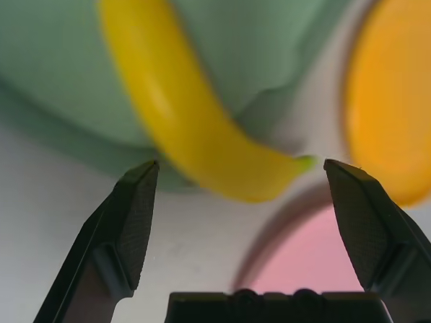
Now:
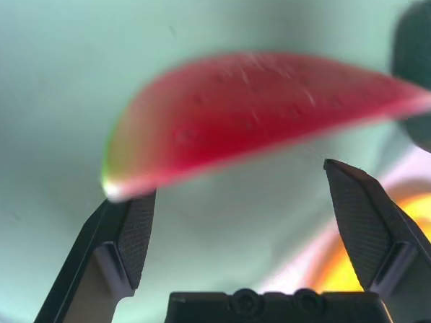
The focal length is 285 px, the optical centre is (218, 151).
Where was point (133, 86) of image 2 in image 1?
out of view
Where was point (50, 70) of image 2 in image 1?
out of view
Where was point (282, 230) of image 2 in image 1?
[289, 34]
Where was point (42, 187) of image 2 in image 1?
[83, 23]
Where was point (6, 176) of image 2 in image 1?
[52, 17]
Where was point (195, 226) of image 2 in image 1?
[216, 40]
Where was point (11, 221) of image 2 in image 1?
[70, 60]
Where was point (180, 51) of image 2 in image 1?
out of view
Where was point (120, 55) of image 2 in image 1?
out of view
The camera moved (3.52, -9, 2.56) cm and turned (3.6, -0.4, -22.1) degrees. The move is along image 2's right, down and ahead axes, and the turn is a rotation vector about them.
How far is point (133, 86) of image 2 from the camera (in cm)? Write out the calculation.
In image 1: out of view, so can't triangulate
Depth by eye ≈ 12.1 cm
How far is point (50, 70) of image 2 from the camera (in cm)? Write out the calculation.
In image 1: out of view, so can't triangulate
Depth by eye ≈ 10.9 cm
